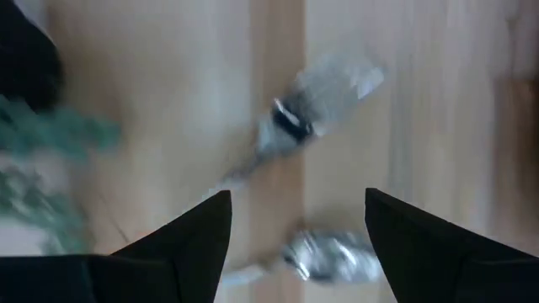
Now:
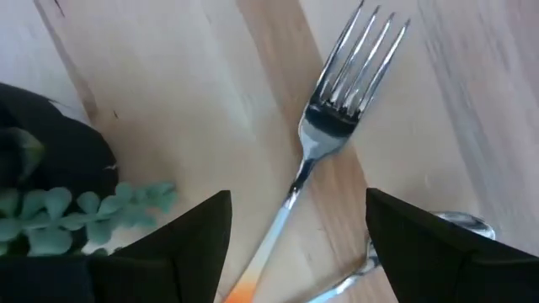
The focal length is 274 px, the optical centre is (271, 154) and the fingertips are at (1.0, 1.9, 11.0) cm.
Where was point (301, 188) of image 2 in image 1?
[247, 178]
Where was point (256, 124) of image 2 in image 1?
[224, 102]
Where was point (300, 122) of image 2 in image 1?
[264, 115]
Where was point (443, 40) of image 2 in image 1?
[406, 93]
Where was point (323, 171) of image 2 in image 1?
[270, 168]
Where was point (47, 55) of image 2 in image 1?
out of view
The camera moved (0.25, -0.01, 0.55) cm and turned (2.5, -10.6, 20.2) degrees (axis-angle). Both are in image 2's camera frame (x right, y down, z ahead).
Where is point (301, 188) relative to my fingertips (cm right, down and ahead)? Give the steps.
In image 1: (247, 178)
Lens distortion: small
With the camera's turn undone = (247, 178) rotated by (-2.5, 10.6, -20.2) degrees = (309, 188)
Shift in x = 309 - 301 = 8 px, too small to triangulate
Depth: about 14.0 cm
Right of the camera = (x - centre x) * depth / focal length = (301 - 271) * 14.0 / 274 = 1.5 cm
Down from the camera = (y - centre y) * depth / focal length = (188 - 154) * 14.0 / 274 = 1.7 cm
From the fingertips = (right, down, depth) - fingertips = (1.5, 1.7, 14.0) - (1.0, 1.9, 11.0) = (0.5, -0.2, 3.0) cm
Between the fingers? no
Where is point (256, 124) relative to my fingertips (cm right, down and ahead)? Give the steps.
In image 1: (224, 102)
Lens distortion: small
With the camera's turn undone = (224, 102) rotated by (-2.5, 10.6, -20.2) degrees = (262, 125)
Shift in x = 262 - 256 = 6 px, too small to triangulate
Depth: about 13.8 cm
Right of the camera = (x - centre x) * depth / focal length = (256 - 271) * 13.8 / 274 = -0.8 cm
Down from the camera = (y - centre y) * depth / focal length = (124 - 154) * 13.8 / 274 = -1.5 cm
From the fingertips = (right, down, depth) - fingertips = (-0.8, -1.5, 13.8) - (1.0, 1.9, 11.0) = (-1.8, -3.4, 2.8) cm
Between the fingers? no
